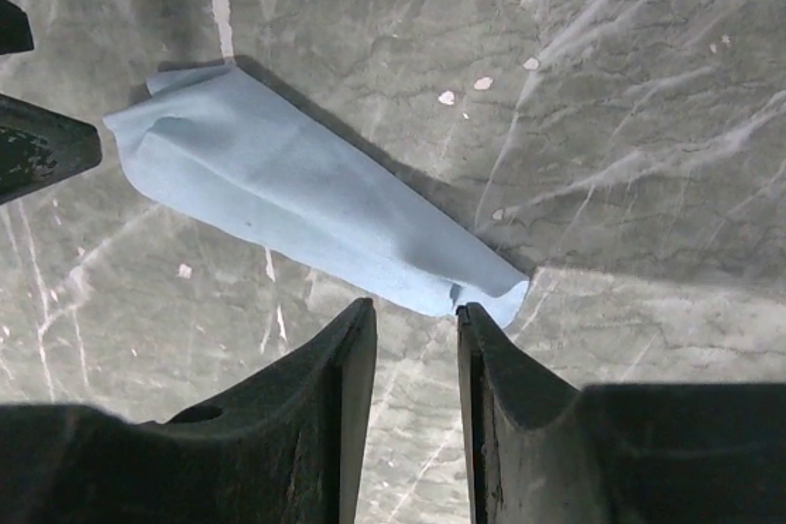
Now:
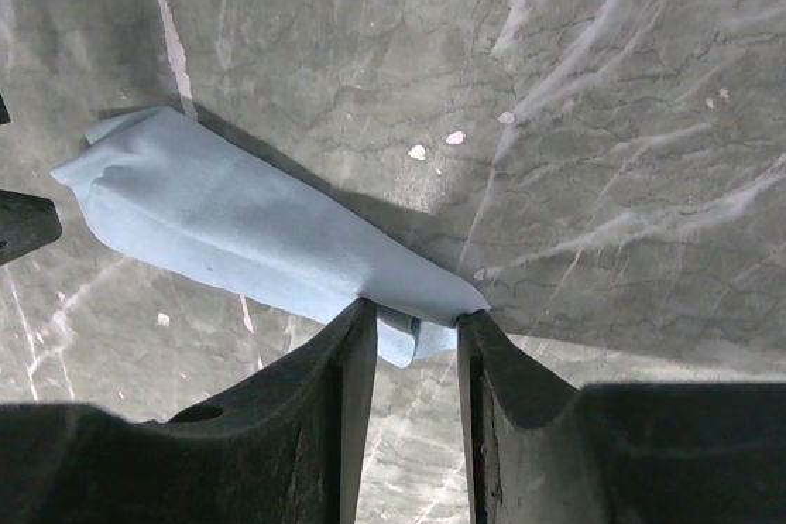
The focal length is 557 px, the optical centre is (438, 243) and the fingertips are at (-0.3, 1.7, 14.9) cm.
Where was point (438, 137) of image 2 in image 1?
[466, 83]
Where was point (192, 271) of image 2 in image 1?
[228, 225]
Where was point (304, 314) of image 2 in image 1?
[333, 273]
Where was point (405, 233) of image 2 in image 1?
[430, 175]
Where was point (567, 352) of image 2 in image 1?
[577, 287]
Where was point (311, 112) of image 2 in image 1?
[348, 60]
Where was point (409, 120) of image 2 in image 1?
[441, 67]
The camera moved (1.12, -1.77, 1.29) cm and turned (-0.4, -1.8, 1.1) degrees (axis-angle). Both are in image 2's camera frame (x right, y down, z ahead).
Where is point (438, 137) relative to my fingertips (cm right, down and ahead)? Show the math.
Same point in image 1: (466, 83)
Lens distortion: small
With the camera's turn undone = (466, 83) rotated by (0.4, 1.8, -1.1) degrees = (481, 78)
Disparity in y = 78 - 137 = -59 px
Pixels from centre = 78 - 243 = -165 px
Depth = (focal length * move down - pixels from centre * move ahead) / disparity = (557 * (-1.77) - (-165) * 1.29) / (-59) = (-985.89 - (-212.85)) / (-59) = -773.04 / (-59) = 13.1 cm
Right of the camera = (x - centre x) * depth / focal length = (438 - 438) * 13.1 / 557 = 0.0 cm
Down from the camera = (y - centre y) * depth / focal length = (137 - 243) * 13.1 / 557 = -2.5 cm
From the fingertips = (right, down, depth) - fingertips = (0.0, -2.5, 13.1) - (-0.3, 1.7, 14.9) = (0.3, -4.2, -1.8) cm
Between the fingers? no
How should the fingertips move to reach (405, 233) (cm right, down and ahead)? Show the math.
Same point in image 1: (430, 175)
Lens distortion: small
With the camera's turn undone = (430, 175) rotated by (0.4, 1.8, -1.1) degrees = (446, 171)
Disparity in y = 171 - 233 = -62 px
Pixels from centre = 171 - 243 = -72 px
Depth = (focal length * move down - pixels from centre * move ahead) / disparity = (557 * (-1.77) - (-72) * 1.29) / (-62) = (-985.89 - (-92.88)) / (-62) = -893.01 / (-62) = 14.4 cm
Right of the camera = (x - centre x) * depth / focal length = (405 - 438) * 14.4 / 557 = -0.9 cm
Down from the camera = (y - centre y) * depth / focal length = (233 - 243) * 14.4 / 557 = -0.3 cm
From the fingertips = (right, down, depth) - fingertips = (-0.9, -0.3, 14.4) - (-0.3, 1.7, 14.9) = (-0.6, -2.0, -0.5) cm
Between the fingers? maybe
